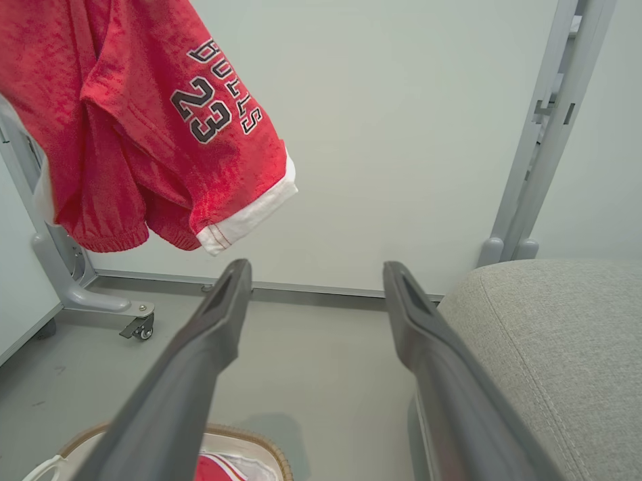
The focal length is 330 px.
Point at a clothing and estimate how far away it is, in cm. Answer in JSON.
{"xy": [107, 75], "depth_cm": 18.3}
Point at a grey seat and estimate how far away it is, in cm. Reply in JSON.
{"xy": [601, 337], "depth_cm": 28.8}
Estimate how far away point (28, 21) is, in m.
0.16
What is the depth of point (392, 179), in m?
0.65
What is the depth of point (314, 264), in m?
0.77
